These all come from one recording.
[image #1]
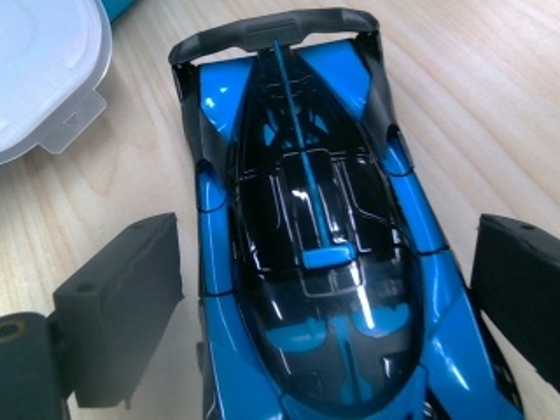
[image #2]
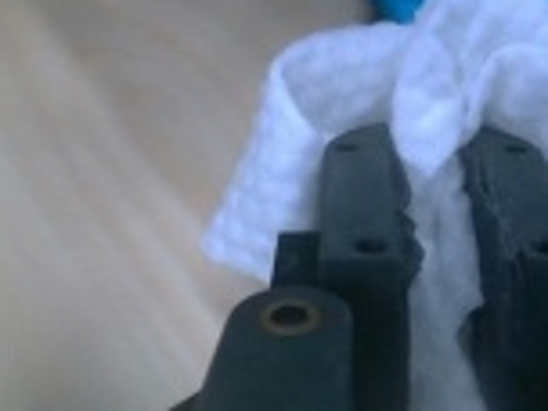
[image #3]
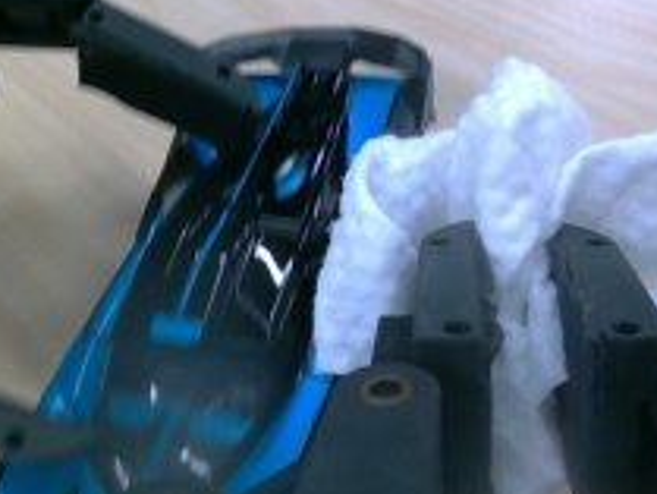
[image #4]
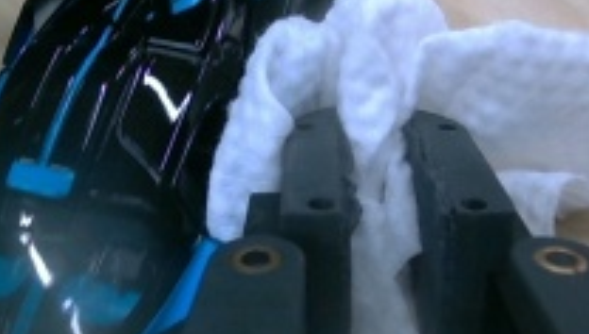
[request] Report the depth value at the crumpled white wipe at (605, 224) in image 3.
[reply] About 0.08m.
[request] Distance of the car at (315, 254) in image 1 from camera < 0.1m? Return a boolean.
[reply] True
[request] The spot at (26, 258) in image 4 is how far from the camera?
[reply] Close to 0.10m.
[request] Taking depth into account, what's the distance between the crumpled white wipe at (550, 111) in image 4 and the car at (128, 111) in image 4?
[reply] Around 0.06m.
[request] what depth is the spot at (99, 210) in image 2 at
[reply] Approximately 0.14m.
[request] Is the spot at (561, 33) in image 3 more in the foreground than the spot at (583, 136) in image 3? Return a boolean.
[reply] False
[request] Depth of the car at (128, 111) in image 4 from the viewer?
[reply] Roughly 0.10m.
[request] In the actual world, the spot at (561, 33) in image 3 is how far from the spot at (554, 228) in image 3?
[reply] Estimated: 0.14m.
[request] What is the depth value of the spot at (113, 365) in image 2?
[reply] Looks like 0.13m.
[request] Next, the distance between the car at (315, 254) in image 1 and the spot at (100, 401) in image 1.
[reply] Best guess: 0.05m.
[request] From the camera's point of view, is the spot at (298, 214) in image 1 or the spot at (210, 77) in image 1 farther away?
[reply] That would be the spot at (210, 77) in image 1.
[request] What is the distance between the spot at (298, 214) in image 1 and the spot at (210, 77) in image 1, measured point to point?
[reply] Straight line: 0.05m.
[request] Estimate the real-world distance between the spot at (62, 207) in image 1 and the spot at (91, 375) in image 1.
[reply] I'd say 0.09m.
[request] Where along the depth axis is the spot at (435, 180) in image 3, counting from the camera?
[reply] 0.09m, roughly.
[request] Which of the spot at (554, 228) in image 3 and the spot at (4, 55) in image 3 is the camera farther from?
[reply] The spot at (4, 55) in image 3 sits farther back.
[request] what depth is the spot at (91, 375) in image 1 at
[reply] Somewhere near 0.06m.
